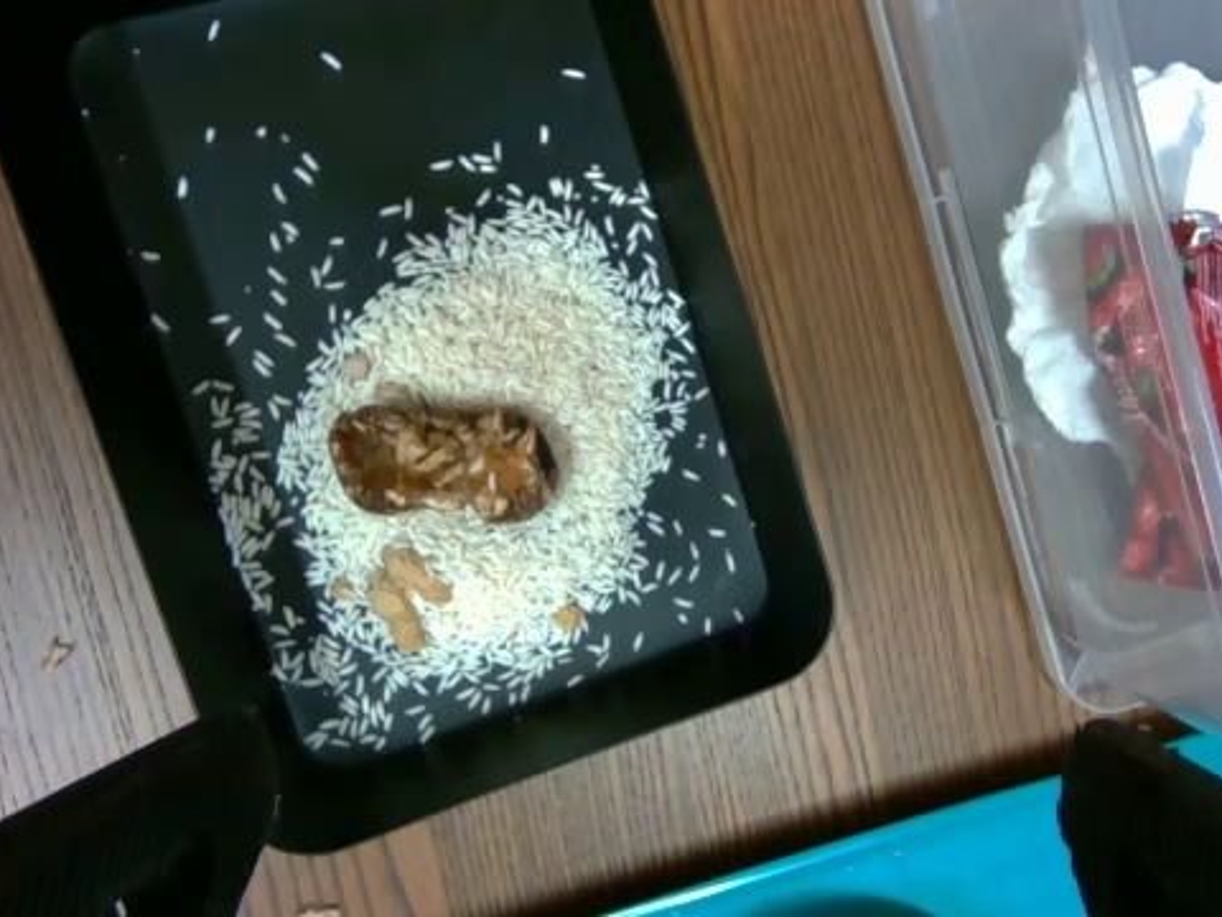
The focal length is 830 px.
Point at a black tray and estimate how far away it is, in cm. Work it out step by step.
Pixel: (49, 52)
Edges: (102, 439), (716, 219)
Apparent span = √((716 - 102)² + (439 - 219)²) = 652 px
Real span ≈ 19.0 cm
Depth = focal length · real span / apparent span = 830 · 19.0 / 652 = 24.2 cm
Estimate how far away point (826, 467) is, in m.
0.302
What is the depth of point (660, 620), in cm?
28.9
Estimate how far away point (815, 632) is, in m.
0.268
